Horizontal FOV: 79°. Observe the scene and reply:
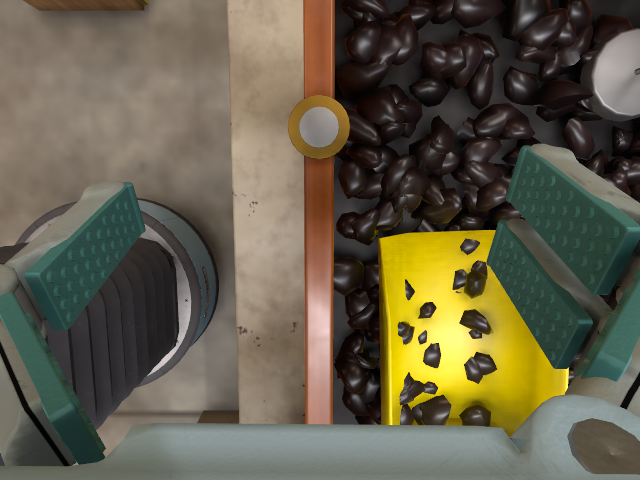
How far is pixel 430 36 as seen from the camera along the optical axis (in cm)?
25.8

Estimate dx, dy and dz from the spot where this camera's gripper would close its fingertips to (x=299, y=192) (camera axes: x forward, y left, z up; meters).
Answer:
(0.337, 0.025, 0.046)

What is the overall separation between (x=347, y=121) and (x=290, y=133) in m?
0.03

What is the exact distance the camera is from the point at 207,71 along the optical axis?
1136 mm

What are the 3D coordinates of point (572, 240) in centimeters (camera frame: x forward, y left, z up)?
(9.3, -6.1, 0.0)

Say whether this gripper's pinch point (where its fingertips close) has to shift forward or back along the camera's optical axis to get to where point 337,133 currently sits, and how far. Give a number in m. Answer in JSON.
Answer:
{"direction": "forward", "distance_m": 0.044}

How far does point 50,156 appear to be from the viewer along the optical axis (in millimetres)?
1171

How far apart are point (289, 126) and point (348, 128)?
2.6 cm

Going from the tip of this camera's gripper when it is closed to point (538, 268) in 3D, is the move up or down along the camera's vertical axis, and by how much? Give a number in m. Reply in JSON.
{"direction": "down", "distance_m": 0.019}

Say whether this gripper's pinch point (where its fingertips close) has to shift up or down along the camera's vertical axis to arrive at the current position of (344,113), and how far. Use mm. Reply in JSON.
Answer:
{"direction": "up", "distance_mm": 45}

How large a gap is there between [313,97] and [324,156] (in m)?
0.03

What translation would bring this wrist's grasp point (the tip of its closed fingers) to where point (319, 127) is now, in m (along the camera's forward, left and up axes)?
(0.044, 0.000, 0.039)

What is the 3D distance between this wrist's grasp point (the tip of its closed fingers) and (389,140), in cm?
14.2

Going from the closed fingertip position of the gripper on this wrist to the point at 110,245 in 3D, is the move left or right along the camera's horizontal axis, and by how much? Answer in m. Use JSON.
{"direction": "left", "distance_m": 0.061}

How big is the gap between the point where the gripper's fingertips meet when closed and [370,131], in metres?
0.14

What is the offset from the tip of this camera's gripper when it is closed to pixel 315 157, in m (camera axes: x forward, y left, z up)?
(0.046, 0.002, 0.026)

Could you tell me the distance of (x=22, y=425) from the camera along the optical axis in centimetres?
5.9

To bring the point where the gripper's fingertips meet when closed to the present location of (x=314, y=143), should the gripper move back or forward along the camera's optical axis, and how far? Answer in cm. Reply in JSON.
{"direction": "forward", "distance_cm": 4.5}

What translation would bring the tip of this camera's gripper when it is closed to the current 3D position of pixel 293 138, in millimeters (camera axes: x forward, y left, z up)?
(45, 12, 35)

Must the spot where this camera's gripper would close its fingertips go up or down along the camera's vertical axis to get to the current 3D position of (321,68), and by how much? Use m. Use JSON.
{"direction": "up", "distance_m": 0.065}
